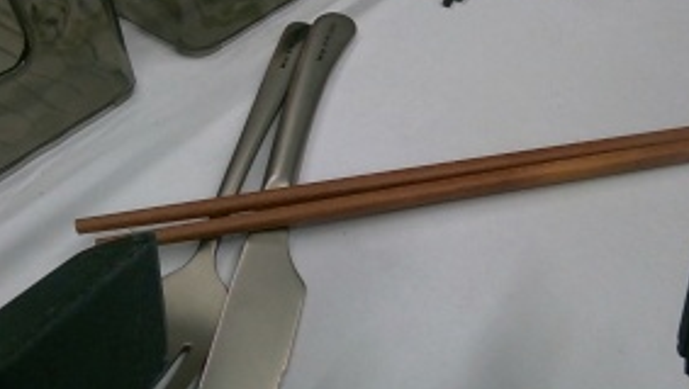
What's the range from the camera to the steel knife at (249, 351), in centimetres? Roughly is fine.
14 centimetres, roughly.
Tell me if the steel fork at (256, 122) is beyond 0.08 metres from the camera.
yes
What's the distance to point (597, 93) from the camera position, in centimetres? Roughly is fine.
I'd say 23 centimetres.
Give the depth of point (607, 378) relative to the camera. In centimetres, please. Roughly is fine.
I'd say 14 centimetres.
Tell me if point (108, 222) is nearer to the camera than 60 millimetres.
no
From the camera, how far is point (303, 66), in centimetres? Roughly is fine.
Estimated at 21 centimetres.
